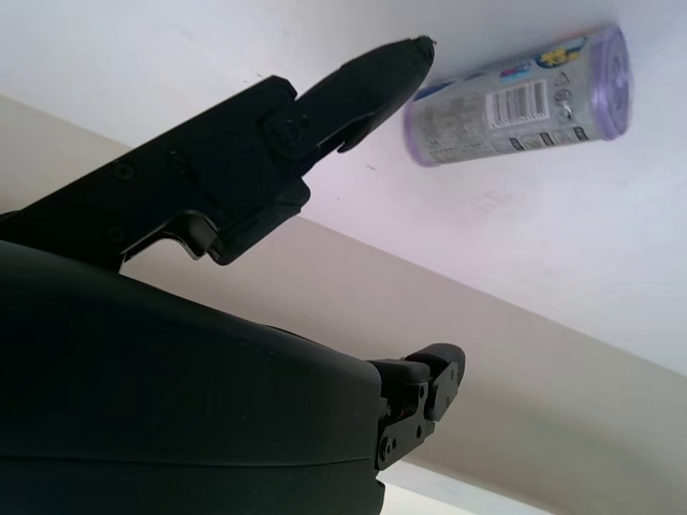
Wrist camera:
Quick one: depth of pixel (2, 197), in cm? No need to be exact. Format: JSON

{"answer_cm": 51}

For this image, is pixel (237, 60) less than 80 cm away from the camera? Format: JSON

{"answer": true}

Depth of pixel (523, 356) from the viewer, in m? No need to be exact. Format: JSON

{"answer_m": 0.54}

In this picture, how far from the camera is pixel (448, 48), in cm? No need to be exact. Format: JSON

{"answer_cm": 24}

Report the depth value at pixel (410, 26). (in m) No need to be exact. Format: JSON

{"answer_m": 0.24}

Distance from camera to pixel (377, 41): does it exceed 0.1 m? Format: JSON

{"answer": true}

